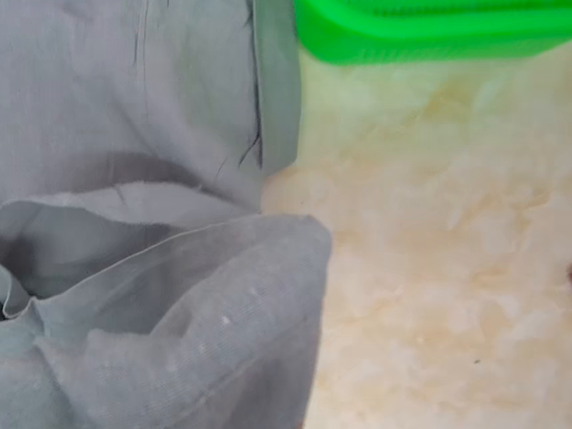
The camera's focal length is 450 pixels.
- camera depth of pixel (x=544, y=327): 0.38 metres
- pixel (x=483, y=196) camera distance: 0.39 metres
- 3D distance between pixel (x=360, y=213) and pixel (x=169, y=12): 0.21 metres
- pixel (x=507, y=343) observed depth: 0.37 metres
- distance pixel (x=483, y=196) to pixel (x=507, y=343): 0.10 metres
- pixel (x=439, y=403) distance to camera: 0.35 metres
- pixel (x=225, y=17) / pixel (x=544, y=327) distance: 0.32 metres
